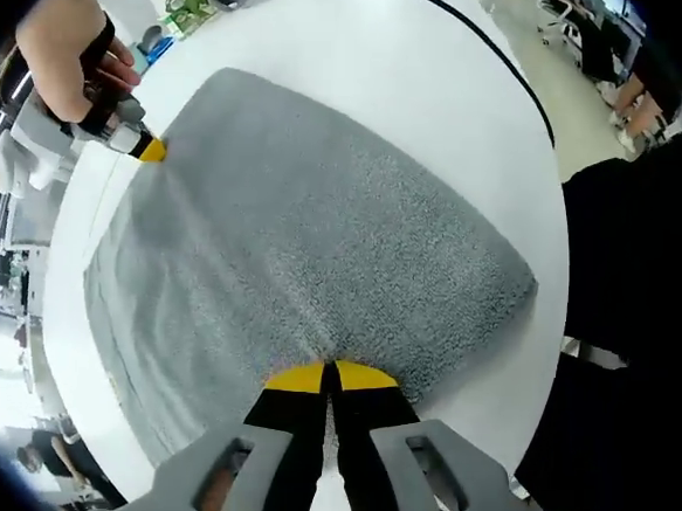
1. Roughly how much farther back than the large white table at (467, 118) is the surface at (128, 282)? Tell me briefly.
Roughly 0.039 m farther from the camera.
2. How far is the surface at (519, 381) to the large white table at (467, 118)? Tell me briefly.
Around 0.163 m.
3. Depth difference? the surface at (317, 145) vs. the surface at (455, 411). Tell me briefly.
Around 0.041 m, I think.
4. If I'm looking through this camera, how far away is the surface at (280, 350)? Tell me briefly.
Somewhere near 0.120 m.
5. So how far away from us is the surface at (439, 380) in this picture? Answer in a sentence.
It's roughly 0.097 m from the lens.
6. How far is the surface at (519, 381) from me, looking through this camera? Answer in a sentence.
The camera is 0.093 m from the surface at (519, 381).
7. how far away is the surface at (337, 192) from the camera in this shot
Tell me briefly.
Somewhere near 0.127 m.
